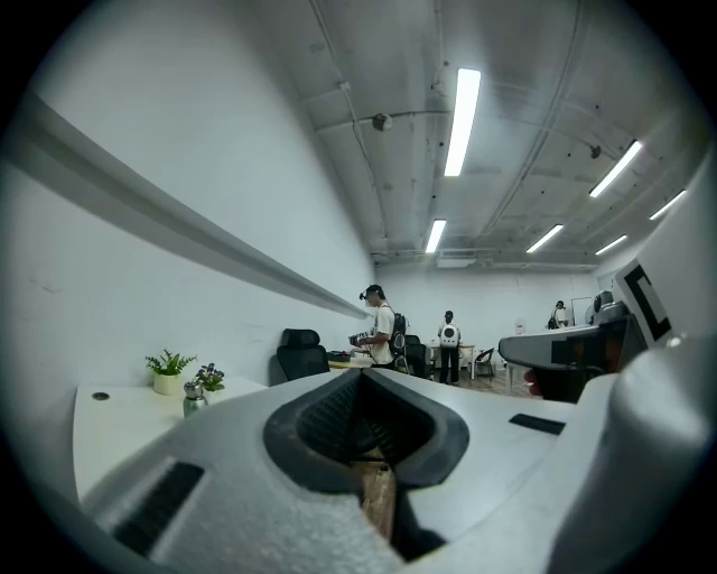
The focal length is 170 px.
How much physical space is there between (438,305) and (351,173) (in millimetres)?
3784

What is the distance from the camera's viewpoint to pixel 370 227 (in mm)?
3377

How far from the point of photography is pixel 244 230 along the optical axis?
765 millimetres

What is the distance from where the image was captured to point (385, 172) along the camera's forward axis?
2.226m

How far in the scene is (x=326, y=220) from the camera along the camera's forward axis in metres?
1.778

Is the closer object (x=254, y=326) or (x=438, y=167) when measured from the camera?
(x=254, y=326)

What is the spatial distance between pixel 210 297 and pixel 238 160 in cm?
73.0

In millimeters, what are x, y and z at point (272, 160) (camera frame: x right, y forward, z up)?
(-574, 915, 840)

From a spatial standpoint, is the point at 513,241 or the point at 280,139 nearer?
the point at 280,139

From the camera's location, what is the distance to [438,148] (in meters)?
1.816

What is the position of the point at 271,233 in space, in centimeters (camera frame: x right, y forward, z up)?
(-54.2, 96.9, 32.5)

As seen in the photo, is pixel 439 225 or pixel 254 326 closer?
pixel 254 326

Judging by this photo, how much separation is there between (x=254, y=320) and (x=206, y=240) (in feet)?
1.856

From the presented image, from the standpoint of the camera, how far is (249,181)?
757 mm

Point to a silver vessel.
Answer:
(193, 396)

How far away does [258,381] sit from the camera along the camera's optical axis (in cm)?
95.5

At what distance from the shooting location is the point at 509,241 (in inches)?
142.97

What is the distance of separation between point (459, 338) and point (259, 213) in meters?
3.769
